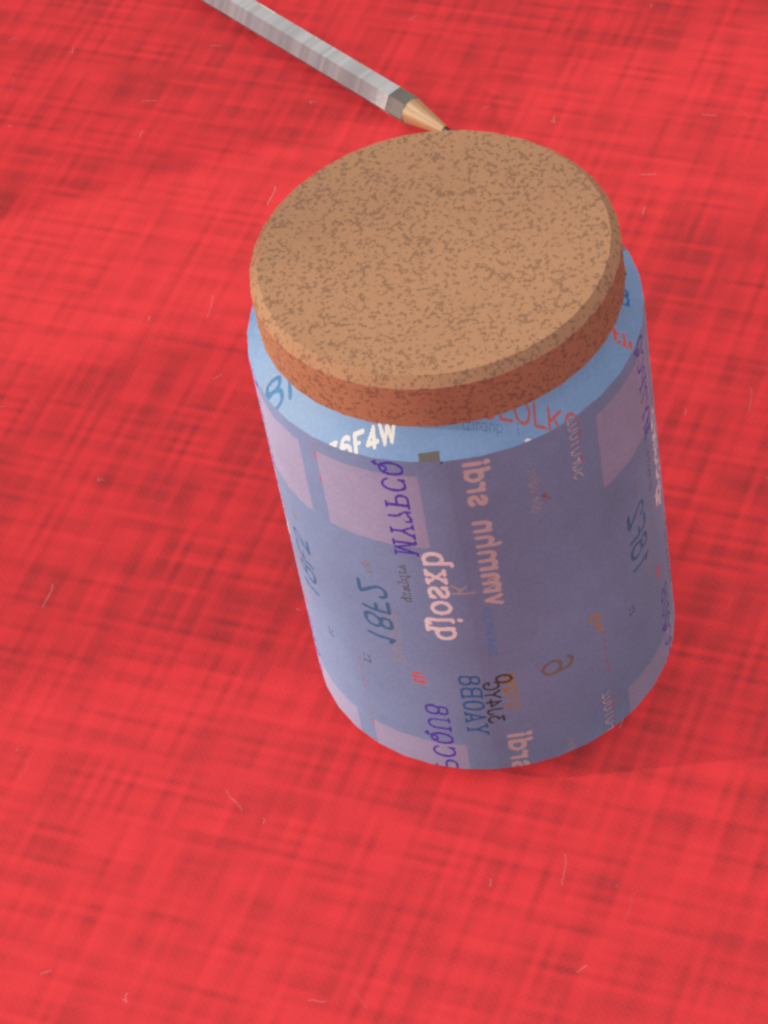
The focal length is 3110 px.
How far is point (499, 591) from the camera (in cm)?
67.5
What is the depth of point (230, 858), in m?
0.721
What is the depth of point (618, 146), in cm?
86.9
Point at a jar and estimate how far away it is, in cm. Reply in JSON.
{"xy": [465, 445], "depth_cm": 64.4}
